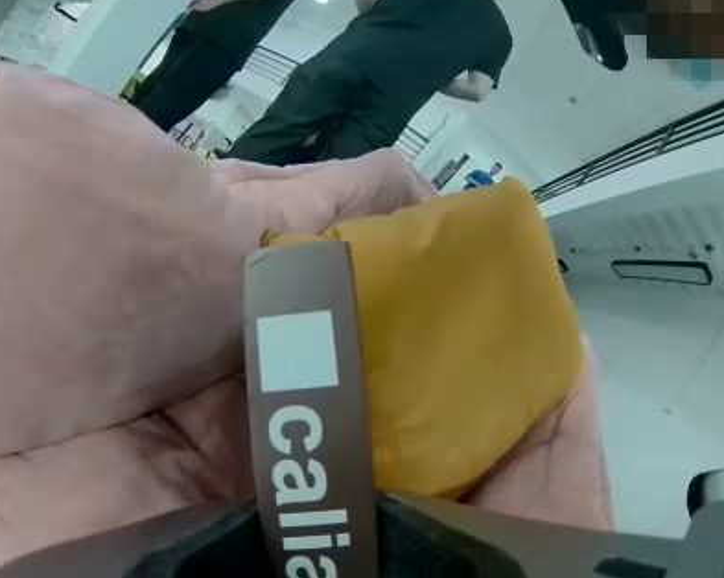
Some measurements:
- What is the Euclidean distance between point <472, 450> and point <479, 302>?
1) 0.168 m
2) 0.035 m
3) 0.076 m
- 1) 0.168 m
- What is the Euclidean distance between point <380, 133> and point <297, 150>?
1) 0.258 m
2) 0.519 m
- 1) 0.258 m
- What is the Euclidean distance between point <489, 286> and point <494, 488>?
1) 0.623 m
2) 0.285 m
- 2) 0.285 m
